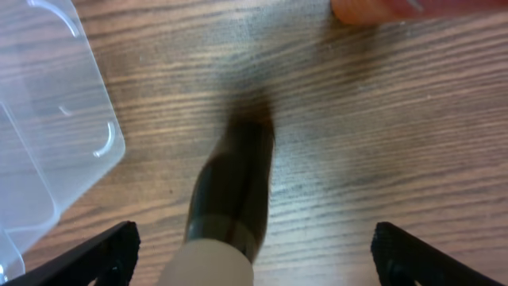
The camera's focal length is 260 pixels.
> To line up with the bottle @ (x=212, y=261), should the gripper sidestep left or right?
Left
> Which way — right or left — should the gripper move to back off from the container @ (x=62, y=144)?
Right
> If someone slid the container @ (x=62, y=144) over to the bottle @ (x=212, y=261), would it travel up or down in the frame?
Down
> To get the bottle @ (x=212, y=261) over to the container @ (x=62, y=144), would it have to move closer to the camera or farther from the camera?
Farther
